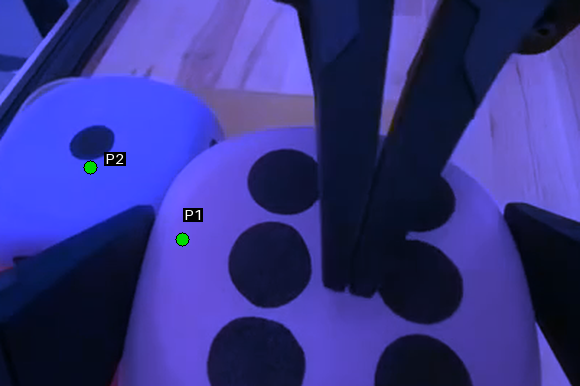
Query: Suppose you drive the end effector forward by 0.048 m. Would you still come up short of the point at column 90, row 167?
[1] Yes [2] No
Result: 1
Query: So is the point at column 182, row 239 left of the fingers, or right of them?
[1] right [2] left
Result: 2
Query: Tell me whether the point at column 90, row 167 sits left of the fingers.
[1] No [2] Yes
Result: 2
